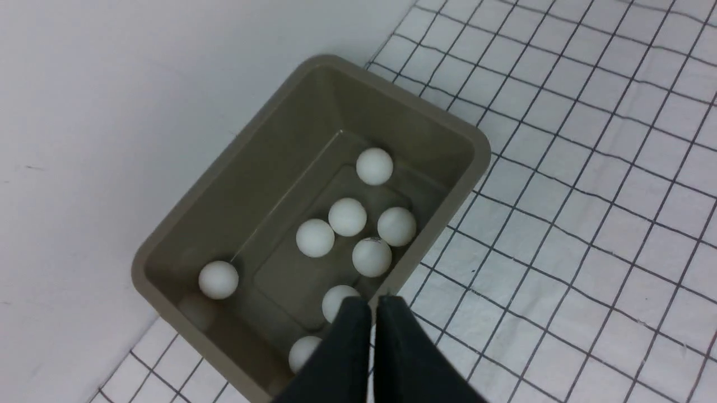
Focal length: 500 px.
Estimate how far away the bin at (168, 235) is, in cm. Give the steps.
Actual span ≈ 29.8 cm
Edges: (197, 350), (419, 98)
Apparent span = √((419 - 197)² + (350 - 98)²) = 336 px
Depth = focal length · actual span / apparent span = 500 · 29.8 / 336 = 44.3 cm
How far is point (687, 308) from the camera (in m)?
0.439
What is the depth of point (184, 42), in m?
0.402
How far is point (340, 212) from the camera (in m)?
0.505
